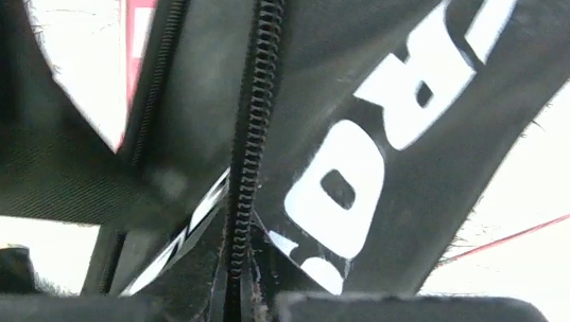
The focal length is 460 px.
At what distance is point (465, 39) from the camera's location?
0.241 m

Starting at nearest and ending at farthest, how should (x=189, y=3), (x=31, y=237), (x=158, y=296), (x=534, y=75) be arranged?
(x=158, y=296) → (x=189, y=3) → (x=534, y=75) → (x=31, y=237)

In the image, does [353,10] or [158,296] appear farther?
[353,10]

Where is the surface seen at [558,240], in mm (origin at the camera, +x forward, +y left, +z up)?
(256, -144, -42)

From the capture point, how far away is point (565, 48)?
0.808ft

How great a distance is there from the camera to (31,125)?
15.3cm

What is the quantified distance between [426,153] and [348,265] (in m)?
0.074

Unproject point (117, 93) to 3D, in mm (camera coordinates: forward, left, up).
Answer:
(268, 101, 41)

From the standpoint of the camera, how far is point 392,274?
0.855 ft

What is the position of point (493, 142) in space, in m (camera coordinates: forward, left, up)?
(0.253, -0.109, 0.010)

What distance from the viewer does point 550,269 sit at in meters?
0.258

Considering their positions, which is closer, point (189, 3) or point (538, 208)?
point (189, 3)

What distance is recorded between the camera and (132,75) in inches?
10.46

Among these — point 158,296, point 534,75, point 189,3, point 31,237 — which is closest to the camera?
point 158,296

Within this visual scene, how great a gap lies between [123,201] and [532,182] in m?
0.209

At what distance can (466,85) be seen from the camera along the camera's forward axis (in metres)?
0.246

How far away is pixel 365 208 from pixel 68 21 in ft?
0.679

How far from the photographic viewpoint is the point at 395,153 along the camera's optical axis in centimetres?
25.0

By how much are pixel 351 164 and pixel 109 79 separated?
15.0 centimetres

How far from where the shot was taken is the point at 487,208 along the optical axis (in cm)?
25.8

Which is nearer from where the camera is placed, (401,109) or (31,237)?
(401,109)

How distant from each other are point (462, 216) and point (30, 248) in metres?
0.262

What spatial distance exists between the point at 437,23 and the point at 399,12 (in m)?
0.020
